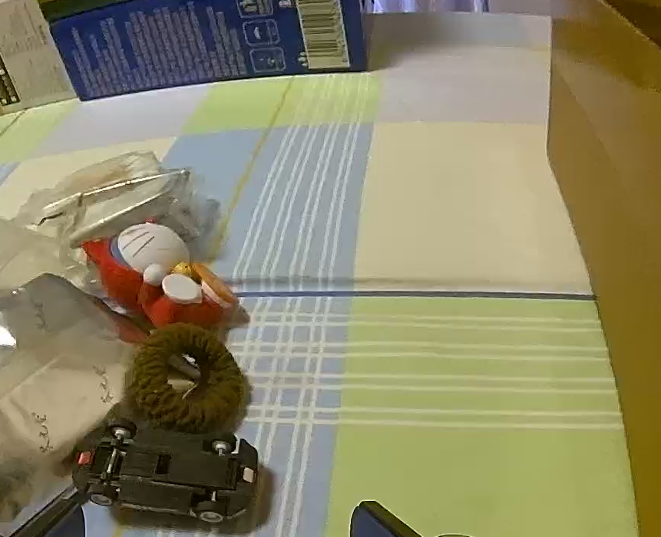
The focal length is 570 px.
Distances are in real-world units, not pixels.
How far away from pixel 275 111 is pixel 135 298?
0.229m

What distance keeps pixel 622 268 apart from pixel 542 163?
152mm

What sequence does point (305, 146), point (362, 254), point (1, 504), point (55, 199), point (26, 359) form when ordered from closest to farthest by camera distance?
point (1, 504) → point (26, 359) → point (362, 254) → point (55, 199) → point (305, 146)

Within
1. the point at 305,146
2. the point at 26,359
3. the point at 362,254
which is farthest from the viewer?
the point at 305,146

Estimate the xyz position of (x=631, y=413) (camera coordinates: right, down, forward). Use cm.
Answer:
(11.8, 4.9, 19.6)

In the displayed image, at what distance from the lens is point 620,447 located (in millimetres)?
198

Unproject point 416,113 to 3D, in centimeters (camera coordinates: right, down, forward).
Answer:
(6.5, -11.4, 41.0)

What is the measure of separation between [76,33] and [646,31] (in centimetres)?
45.8

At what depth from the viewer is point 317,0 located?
438 millimetres

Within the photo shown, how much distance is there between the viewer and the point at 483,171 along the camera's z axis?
34.6 centimetres

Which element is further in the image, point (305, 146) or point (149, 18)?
point (149, 18)

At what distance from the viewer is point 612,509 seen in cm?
17.8

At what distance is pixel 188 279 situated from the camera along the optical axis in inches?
9.78

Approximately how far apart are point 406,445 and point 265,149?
0.800 feet

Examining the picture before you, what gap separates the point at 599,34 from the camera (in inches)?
8.28

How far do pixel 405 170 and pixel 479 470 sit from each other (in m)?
0.203

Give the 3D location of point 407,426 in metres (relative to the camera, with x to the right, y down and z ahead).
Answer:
(0.031, 0.059, 0.215)

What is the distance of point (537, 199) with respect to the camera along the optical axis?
0.322 meters

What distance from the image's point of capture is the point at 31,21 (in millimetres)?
469

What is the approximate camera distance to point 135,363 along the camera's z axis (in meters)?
0.215

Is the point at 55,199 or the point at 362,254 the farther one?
the point at 55,199

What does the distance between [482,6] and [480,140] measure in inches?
45.26

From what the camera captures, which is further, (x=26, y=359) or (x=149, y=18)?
(x=149, y=18)
